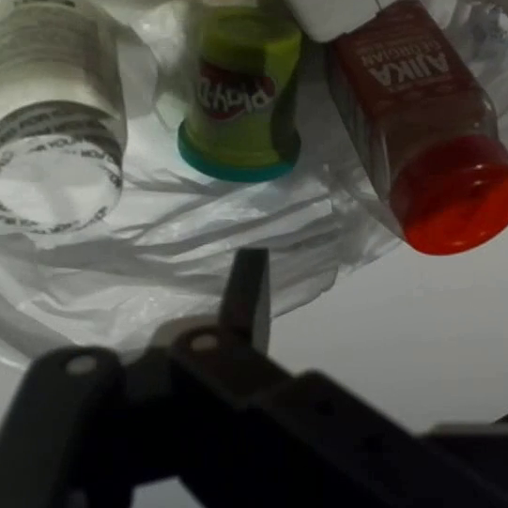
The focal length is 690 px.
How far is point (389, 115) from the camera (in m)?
0.235
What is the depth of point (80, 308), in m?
0.274
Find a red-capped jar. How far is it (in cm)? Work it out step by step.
Location: (412, 100)
Opposite edges: (371, 22), (482, 244)
Apparent size = √((482 − 371)² + (244 − 22)²) = 248 px
Real size ≈ 9.3 cm
Distance = focal length × real size / apparent size = 690 × 9.3 / 248 = 25.9 cm
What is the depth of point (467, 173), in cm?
21.8
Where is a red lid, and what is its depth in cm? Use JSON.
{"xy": [458, 192], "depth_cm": 21.9}
